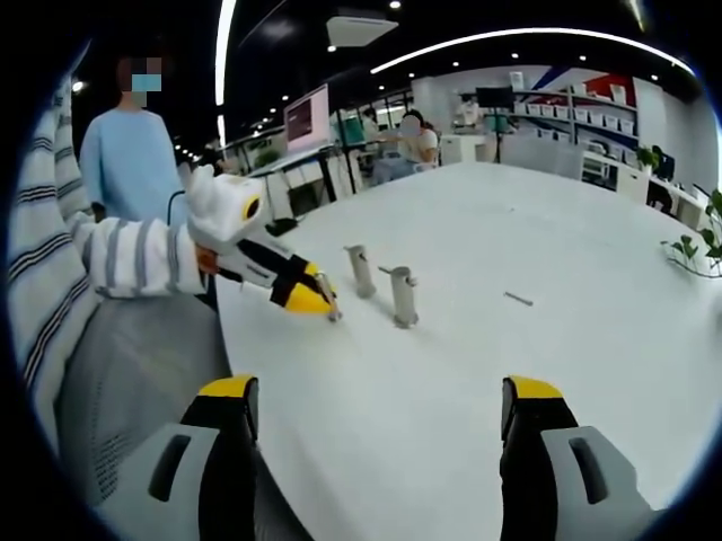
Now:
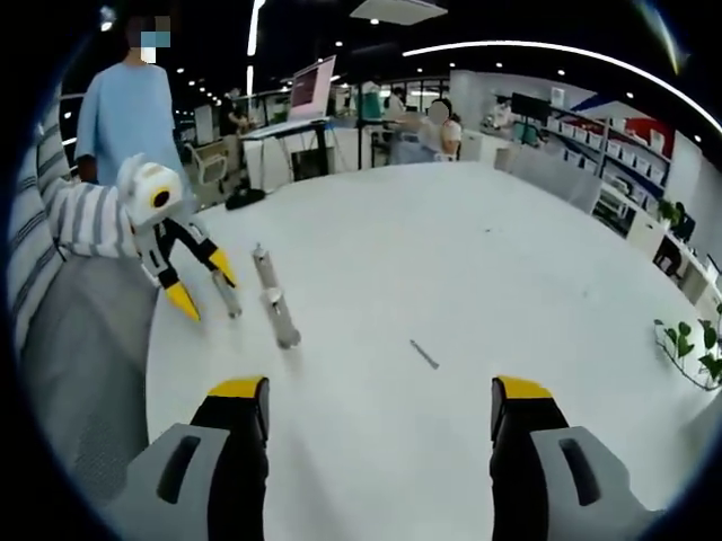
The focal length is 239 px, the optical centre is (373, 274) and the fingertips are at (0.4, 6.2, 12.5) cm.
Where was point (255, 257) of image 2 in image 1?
[353, 255]
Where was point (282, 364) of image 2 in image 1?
[409, 340]
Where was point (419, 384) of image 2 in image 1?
[523, 323]
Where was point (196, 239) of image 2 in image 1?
[284, 255]
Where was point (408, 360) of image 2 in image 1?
[508, 307]
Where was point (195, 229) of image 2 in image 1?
[277, 247]
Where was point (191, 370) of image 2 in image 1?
[313, 374]
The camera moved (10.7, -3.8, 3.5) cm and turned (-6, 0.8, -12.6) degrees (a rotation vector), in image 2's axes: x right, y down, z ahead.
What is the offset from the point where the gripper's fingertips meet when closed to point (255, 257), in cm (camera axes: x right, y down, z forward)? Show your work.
In image 1: (353, 255)
Lens distortion: too large to triangulate
Depth ≈ 23.3 cm
Right of the camera ≈ -12.6 cm
Down from the camera ≈ -1.8 cm
Offset = (right, down, depth) − fingertips = (-12.6, -1.8, 23.3) − (0.4, 6.2, 12.5) = (-13.0, -8.0, 10.8) cm
Would the fingertips close on that exact spot? no
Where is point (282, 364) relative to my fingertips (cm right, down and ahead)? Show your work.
In image 1: (409, 340)
Lens distortion: too large to triangulate
Depth ≈ 20.6 cm
Right of the camera ≈ -8.7 cm
Down from the camera ≈ 8.6 cm
Offset = (right, down, depth) − fingertips = (-8.7, 8.6, 20.6) − (0.4, 6.2, 12.5) = (-9.1, 2.4, 8.1) cm
Would the fingertips close on that exact spot? no
